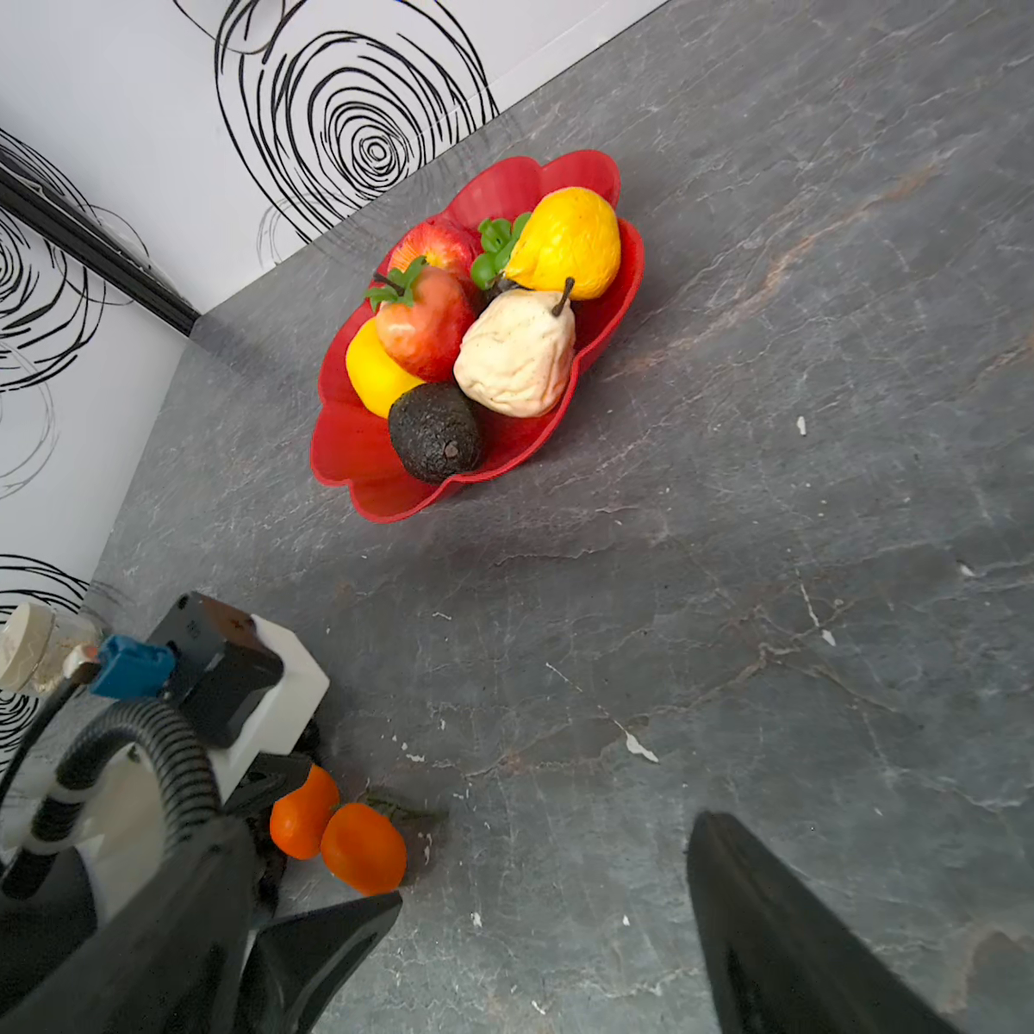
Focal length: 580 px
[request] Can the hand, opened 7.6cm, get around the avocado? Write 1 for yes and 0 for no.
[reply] 1
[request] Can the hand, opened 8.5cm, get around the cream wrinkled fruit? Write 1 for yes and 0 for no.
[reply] 1
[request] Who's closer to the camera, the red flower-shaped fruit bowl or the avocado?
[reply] The avocado
